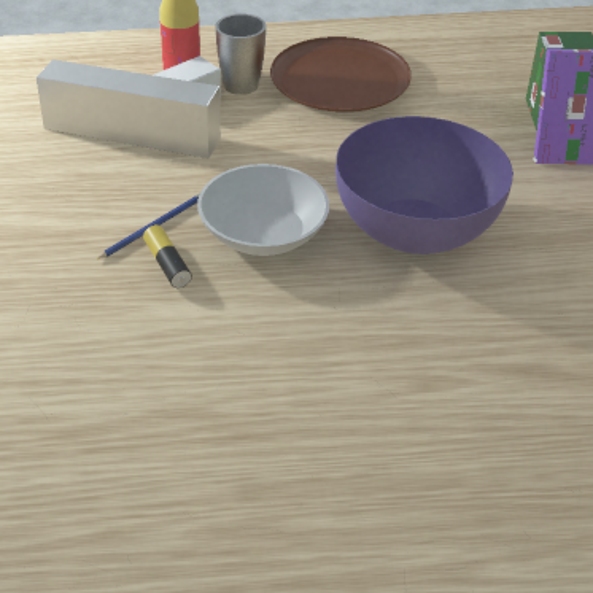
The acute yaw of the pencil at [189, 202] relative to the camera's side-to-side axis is 47°.
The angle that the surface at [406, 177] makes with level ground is 46°.
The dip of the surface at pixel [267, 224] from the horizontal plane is 0°.
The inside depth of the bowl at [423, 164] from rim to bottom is 7.2cm.
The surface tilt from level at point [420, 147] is 69°.
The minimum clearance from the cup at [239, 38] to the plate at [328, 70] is 1.2cm.
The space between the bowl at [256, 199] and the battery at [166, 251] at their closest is 3.4cm.
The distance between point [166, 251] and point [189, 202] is 9.3cm.
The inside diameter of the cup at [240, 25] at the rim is 5.1cm.
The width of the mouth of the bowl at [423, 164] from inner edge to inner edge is 15.7cm.
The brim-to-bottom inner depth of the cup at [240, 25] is 7.0cm.
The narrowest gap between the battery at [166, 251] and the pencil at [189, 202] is 1.0cm.
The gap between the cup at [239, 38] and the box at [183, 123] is 8.2cm.
